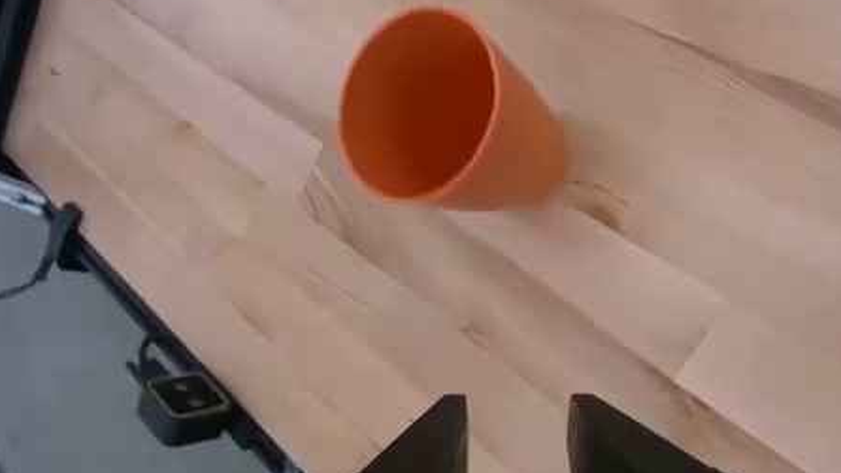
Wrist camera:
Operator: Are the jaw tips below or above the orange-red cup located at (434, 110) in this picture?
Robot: below
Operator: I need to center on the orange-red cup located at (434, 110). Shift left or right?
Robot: left
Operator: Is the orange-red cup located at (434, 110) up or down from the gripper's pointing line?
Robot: up
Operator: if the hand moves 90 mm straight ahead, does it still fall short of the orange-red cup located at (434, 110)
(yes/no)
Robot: yes
